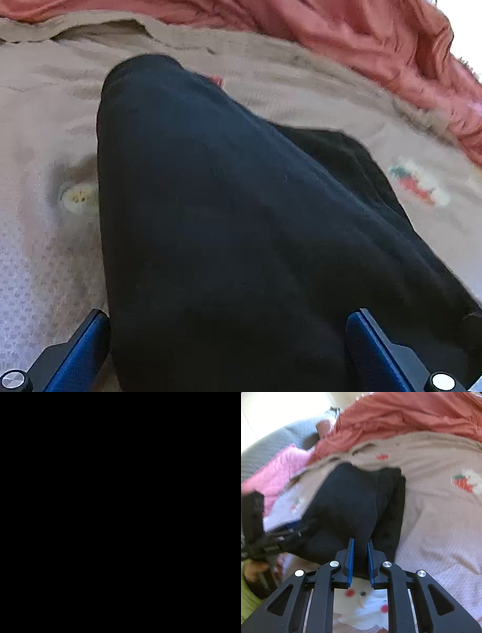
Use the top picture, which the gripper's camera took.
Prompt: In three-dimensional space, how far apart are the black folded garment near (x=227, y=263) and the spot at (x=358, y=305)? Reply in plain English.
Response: The straight-line distance between the black folded garment near (x=227, y=263) and the spot at (x=358, y=305) is 2.2 inches.

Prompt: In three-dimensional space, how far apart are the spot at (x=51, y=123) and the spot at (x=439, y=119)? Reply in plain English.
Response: The straight-line distance between the spot at (x=51, y=123) and the spot at (x=439, y=119) is 28.0 inches.

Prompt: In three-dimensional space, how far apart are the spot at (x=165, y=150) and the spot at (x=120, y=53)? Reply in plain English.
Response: The straight-line distance between the spot at (x=165, y=150) and the spot at (x=120, y=53) is 11.6 inches.

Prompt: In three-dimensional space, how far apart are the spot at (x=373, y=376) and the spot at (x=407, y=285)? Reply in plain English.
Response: The straight-line distance between the spot at (x=373, y=376) and the spot at (x=407, y=285) is 2.3 inches.

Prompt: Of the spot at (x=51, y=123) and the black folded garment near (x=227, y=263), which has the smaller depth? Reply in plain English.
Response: Checking the spot at (x=51, y=123) against the black folded garment near (x=227, y=263), the one with less depth is the black folded garment near (x=227, y=263).

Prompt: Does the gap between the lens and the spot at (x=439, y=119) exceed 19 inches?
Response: yes

